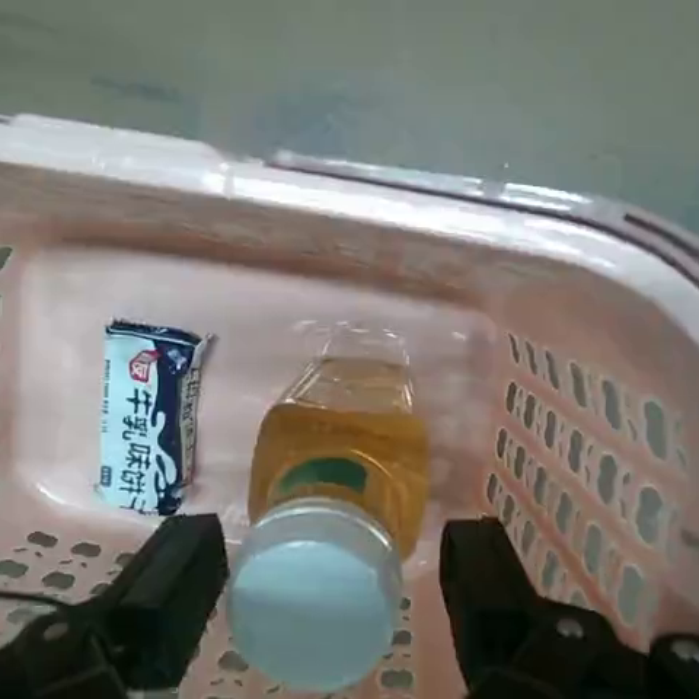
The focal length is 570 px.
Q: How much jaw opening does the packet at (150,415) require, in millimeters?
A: 42
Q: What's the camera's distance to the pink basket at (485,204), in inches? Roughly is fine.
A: 4
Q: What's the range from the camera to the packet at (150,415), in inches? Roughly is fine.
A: 10
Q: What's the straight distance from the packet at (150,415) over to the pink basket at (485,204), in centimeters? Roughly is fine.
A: 21
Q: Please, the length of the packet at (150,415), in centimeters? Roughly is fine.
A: 9
